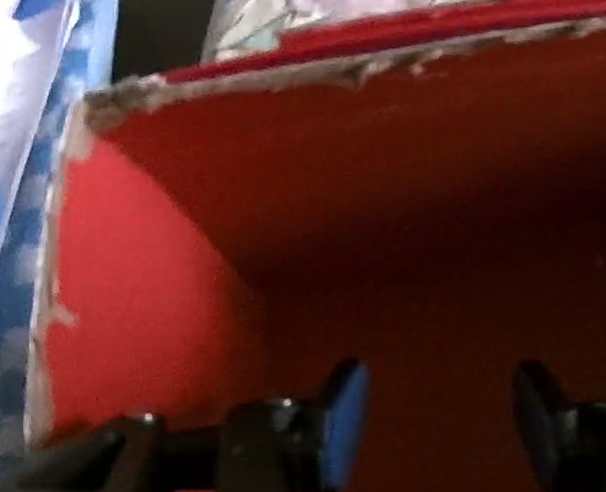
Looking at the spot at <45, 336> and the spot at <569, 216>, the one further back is the spot at <569, 216>.
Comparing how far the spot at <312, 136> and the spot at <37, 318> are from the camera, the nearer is the spot at <37, 318>.
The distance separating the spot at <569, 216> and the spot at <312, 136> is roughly 9 cm.
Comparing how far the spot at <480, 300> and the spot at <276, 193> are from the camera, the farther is the spot at <480, 300>.
